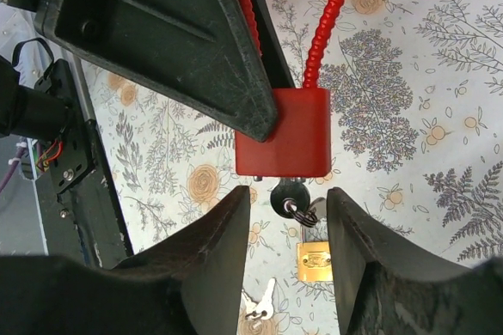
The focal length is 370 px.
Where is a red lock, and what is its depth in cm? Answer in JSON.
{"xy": [292, 155], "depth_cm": 12.7}
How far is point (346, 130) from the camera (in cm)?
32.4
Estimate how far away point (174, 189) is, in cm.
39.6
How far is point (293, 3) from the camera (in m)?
0.380
